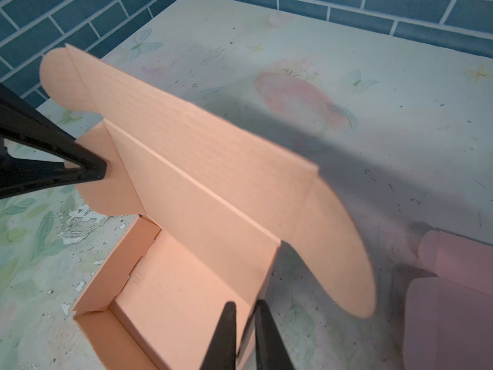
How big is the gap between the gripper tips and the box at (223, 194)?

0.050 meters

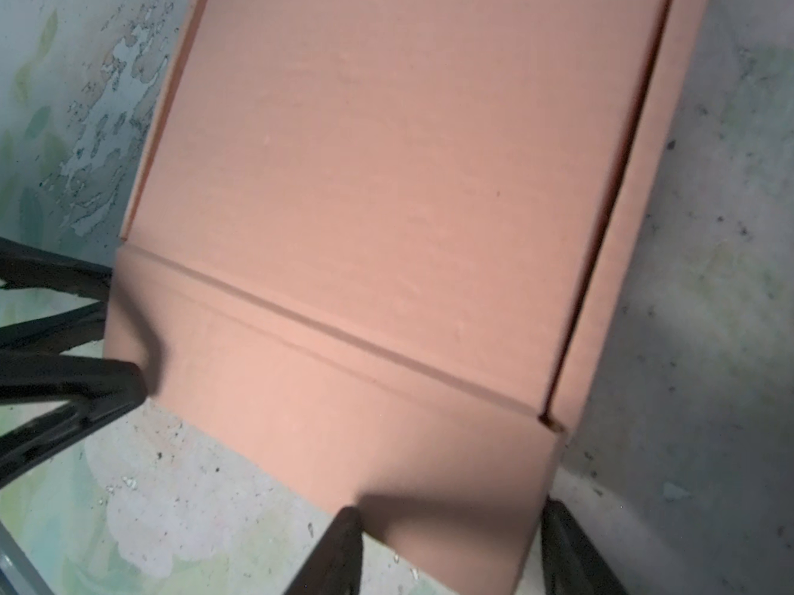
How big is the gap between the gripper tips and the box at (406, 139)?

0.087 meters

